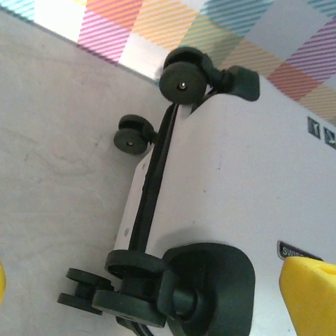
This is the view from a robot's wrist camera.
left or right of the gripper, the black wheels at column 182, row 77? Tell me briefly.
Right, that's it.
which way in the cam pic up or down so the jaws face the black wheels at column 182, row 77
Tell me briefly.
Head up to aim at the black wheels at column 182, row 77.
